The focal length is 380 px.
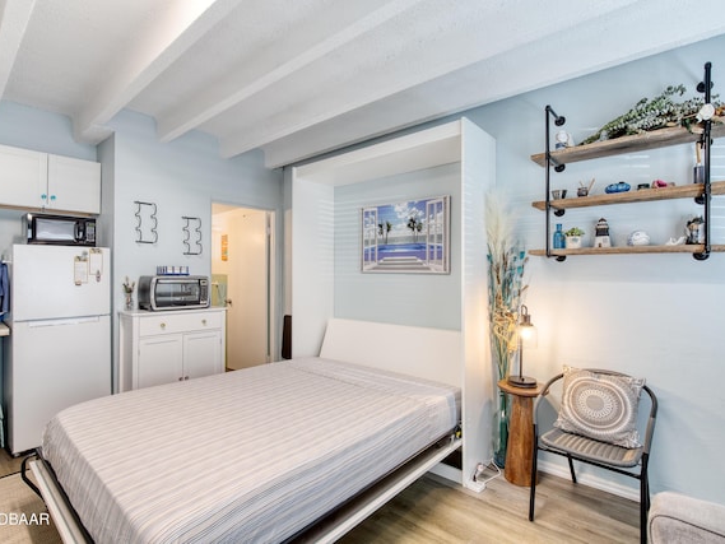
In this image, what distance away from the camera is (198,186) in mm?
3791

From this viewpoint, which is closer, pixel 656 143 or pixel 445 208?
pixel 656 143

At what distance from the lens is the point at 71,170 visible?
3.20m

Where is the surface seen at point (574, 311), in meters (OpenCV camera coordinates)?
(1.37, 0.26, 2.51)

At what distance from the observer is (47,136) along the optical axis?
3.22m

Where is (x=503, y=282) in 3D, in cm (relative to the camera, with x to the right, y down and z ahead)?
(98, 7, 269)

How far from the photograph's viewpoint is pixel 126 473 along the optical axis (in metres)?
1.38

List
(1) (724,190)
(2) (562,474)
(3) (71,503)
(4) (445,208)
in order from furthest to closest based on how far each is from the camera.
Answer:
(4) (445,208) > (2) (562,474) > (1) (724,190) > (3) (71,503)

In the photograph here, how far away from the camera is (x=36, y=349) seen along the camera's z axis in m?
2.79

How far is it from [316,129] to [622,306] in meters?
2.86

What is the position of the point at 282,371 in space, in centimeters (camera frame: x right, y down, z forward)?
(-62, 76, 293)

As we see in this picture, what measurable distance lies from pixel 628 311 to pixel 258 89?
2.67 metres

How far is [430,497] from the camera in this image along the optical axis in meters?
2.29

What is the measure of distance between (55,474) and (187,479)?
0.90m

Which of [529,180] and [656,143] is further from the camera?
[529,180]

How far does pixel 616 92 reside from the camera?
238 centimetres

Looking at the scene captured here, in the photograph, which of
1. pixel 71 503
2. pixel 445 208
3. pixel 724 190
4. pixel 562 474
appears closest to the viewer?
pixel 71 503

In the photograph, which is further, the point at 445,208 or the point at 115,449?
the point at 445,208

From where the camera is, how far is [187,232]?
3717 mm

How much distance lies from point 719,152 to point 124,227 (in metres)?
4.13

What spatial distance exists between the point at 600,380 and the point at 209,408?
221 cm

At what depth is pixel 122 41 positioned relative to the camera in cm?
227

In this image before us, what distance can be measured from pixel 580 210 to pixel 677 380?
1108 millimetres
